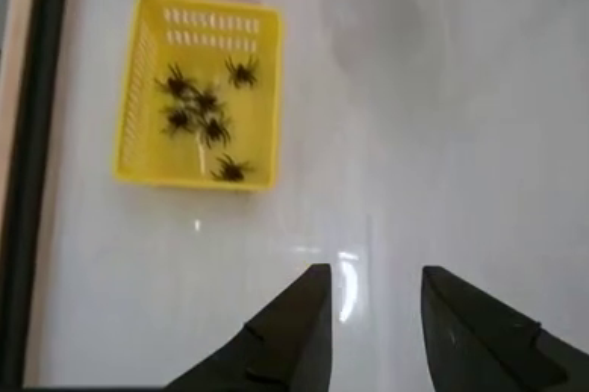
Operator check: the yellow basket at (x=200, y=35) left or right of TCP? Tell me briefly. Left!
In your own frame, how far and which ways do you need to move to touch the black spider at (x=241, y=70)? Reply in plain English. 9.3 cm left, 1.7 cm up and 34.2 cm forward from the fingertips.
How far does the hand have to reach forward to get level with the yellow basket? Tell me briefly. I'd say 33.5 cm.
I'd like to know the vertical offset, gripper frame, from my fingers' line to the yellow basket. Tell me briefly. Estimate: 4.6 cm up.
